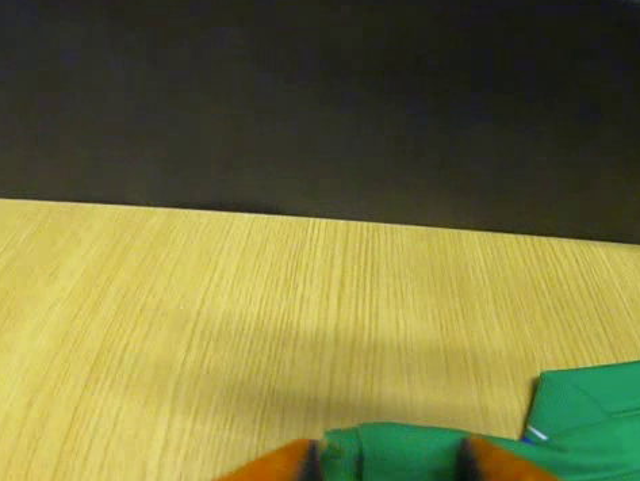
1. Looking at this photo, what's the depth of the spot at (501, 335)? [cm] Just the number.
20
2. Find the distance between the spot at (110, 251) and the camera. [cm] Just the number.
25
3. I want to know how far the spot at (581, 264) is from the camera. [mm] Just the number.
230
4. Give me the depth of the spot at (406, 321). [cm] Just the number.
21
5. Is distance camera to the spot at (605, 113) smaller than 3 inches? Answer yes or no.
No.
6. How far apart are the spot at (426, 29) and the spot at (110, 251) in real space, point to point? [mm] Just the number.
225
